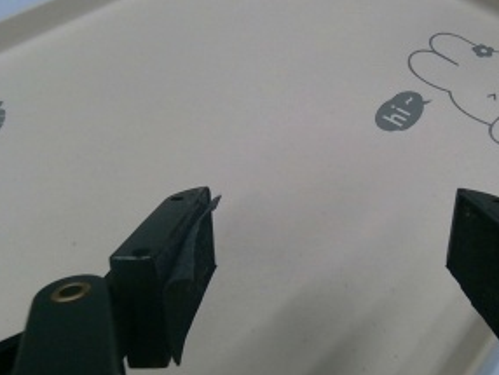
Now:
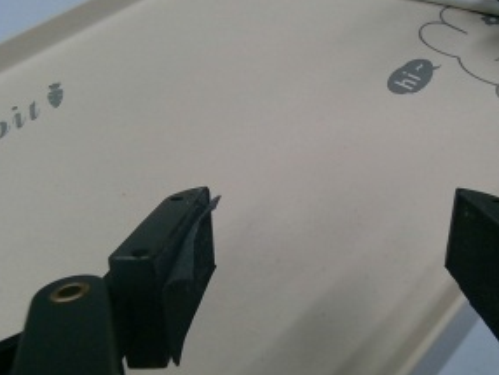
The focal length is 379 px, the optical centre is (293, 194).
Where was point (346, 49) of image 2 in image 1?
[330, 76]
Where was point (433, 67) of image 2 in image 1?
[423, 101]
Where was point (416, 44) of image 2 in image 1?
[405, 74]
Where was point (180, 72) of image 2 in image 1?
[145, 94]
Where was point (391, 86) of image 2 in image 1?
[379, 121]
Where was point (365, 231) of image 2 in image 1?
[352, 293]
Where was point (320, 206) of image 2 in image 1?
[301, 262]
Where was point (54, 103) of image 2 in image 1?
out of view
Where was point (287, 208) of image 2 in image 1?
[264, 264]
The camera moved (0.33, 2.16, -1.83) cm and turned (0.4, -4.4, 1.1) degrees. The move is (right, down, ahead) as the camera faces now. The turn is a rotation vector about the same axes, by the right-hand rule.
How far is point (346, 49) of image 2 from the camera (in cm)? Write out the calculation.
Match in image 1: (330, 76)
Lens distortion: small
With the camera's turn undone = (330, 76) rotated by (-0.4, 4.4, -1.1) degrees = (357, 77)
Parallax in y = 77 − 49 = 28 px
Pixels from centre = 77 − 194 = -117 px
Depth = (focal length × move down − pixels from centre × move ahead) / parallax = (379 × 2.16 − (-117) × (-1.83)) / 28 = (818.64 − 214.11) / 28 = 604.53 / 28 = 21.6 cm
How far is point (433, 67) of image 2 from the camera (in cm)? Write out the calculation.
Match in image 1: (423, 101)
Lens distortion: small
With the camera's turn undone = (423, 101) rotated by (-0.4, 4.4, -1.1) degrees = (454, 98)
Parallax in y = 98 − 67 = 31 px
Pixels from centre = 98 − 194 = -96 px
Depth = (focal length × move down − pixels from centre × move ahead) / parallax = (379 × 2.16 − (-96) × (-1.83)) / 31 = (818.64 − 175.68) / 31 = 642.96 / 31 = 20.7 cm
